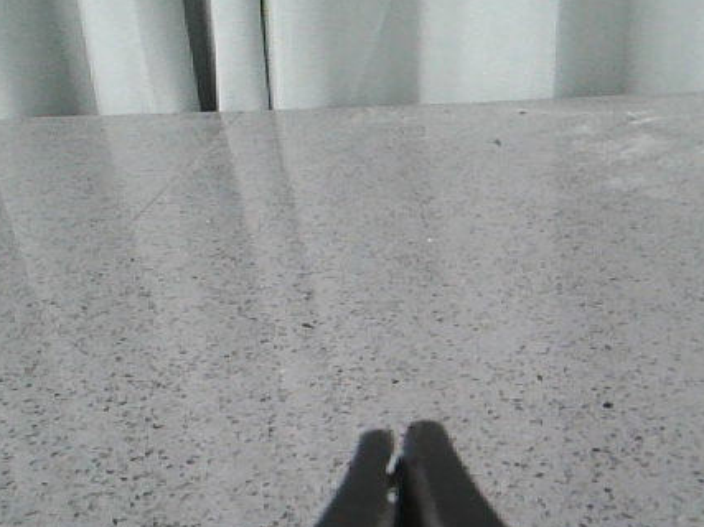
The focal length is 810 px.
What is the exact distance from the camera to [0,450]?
280 millimetres

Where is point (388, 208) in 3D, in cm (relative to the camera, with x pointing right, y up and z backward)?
(2.0, 3.1, -45.4)

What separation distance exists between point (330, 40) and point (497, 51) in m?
0.133

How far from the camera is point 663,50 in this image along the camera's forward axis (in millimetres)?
630

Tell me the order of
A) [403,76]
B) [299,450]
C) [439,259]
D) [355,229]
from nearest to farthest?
[299,450], [439,259], [355,229], [403,76]

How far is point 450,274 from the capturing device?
0.371 m

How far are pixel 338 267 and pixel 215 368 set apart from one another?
0.313 feet

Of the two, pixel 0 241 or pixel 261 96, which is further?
pixel 261 96

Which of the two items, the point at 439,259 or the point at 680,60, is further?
the point at 680,60

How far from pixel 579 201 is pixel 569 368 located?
0.560 ft

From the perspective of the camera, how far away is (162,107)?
68.6cm

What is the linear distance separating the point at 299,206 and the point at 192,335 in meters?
0.146

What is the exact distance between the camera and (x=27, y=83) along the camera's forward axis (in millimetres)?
712

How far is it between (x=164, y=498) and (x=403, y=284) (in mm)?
154

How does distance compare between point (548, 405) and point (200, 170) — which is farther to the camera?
point (200, 170)

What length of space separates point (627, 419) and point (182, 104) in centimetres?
51.9

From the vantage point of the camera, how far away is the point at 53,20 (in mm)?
707

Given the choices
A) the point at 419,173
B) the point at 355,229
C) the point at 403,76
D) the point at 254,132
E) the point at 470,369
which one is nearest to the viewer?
the point at 470,369

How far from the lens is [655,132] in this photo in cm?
54.0

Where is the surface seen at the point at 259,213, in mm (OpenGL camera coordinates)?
(-52, 28, -462)

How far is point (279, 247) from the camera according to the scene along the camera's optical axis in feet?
1.364

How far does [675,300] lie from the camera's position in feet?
1.084

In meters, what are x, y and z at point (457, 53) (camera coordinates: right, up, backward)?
(0.084, 0.168, -0.645)
